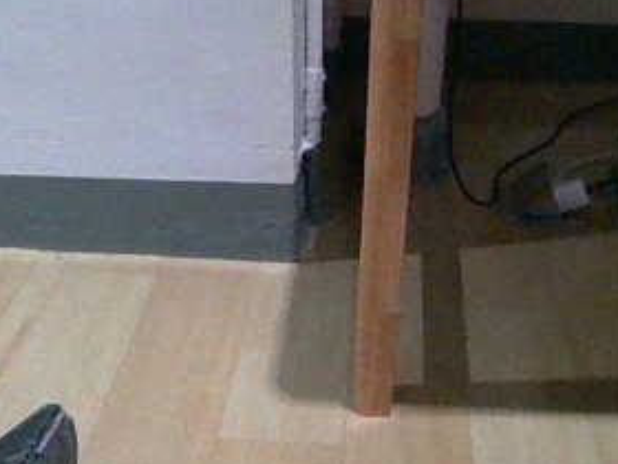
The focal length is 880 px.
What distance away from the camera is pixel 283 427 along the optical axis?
86.5 centimetres

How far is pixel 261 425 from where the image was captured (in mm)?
868

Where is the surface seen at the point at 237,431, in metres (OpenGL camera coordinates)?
(-0.070, -0.196, -0.860)

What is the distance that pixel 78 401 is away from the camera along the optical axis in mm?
897

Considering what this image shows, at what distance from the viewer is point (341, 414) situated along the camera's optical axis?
2.881 feet

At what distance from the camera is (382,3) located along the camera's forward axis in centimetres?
68.3

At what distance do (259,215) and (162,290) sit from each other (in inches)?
5.80

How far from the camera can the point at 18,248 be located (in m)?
1.06

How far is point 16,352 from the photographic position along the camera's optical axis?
954mm

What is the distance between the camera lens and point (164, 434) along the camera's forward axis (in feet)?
2.82

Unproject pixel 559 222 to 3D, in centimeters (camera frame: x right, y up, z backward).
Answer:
(34.1, 1.3, -118.6)

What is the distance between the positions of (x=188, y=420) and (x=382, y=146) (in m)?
0.35

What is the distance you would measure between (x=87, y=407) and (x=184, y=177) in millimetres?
268

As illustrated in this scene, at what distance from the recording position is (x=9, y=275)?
106.2 cm

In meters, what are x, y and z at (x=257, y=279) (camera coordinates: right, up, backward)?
(-0.061, -0.057, -1.060)

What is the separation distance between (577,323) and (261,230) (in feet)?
1.25
